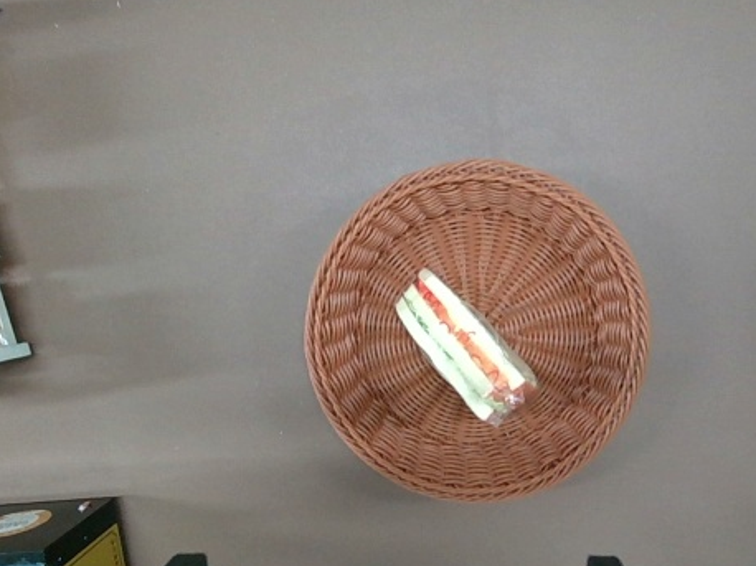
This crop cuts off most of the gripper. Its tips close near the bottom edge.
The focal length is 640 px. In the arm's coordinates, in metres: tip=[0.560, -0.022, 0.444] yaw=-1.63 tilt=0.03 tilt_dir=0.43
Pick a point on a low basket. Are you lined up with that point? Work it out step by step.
Low basket: at (352, 400)
Where the gripper would land: (439, 365)
Offset right in the image ≈ -0.081 m
Offset up in the image ≈ -0.039 m
Image right, in the arm's axes = (cos(yaw), sin(yaw)) = (cos(-1.63), sin(-1.63)) = (-0.059, -0.998)
Image up, in the arm's axes = (-sin(yaw), cos(yaw)) = (0.998, -0.059)
Move = offset right · image right + offset up · image up = -0.081 · (-0.059, -0.998) + (-0.039) · (0.998, -0.059) = (-0.034, 0.083) m
New position = tip + move = (0.560, -0.022) + (-0.034, 0.083) = (0.526, 0.061) m
Distance to move = √((-0.034)² + 0.083²) = 0.090 m
Lined up (within 0.02 m)? 0.090 ≥ 0.02, so no
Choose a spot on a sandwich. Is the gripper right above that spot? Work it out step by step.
Sandwich: at (466, 347)
Where the gripper would land: (439, 365)
Offset right in the image ≈ 0.021 m
Offset up in the image ≈ 0.015 m
Image right, in the arm's axes = (cos(yaw), sin(yaw)) = (cos(-1.63), sin(-1.63)) = (-0.059, -0.998)
Image up, in the arm's axes = (-sin(yaw), cos(yaw)) = (0.998, -0.059)
Move = offset right · image right + offset up · image up = 0.021 · (-0.059, -0.998) + 0.015 · (0.998, -0.059) = (0.014, -0.022) m
New position = tip + move = (0.560, -0.022) + (0.014, -0.022) = (0.574, -0.044) m
Distance to move = √(0.014² + (-0.022)²) = 0.026 m
Lined up (within 0.02 m)? 0.026 ≥ 0.02, so no
